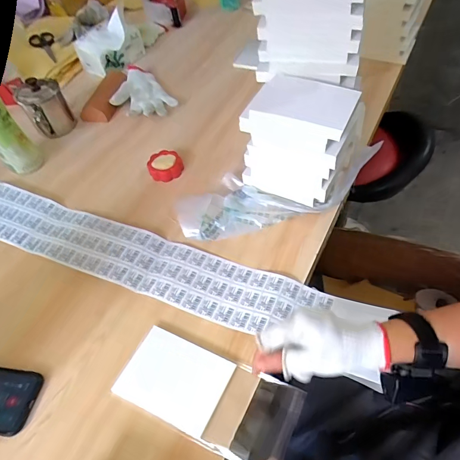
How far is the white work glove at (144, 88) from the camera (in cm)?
84.6
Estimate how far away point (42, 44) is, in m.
0.979
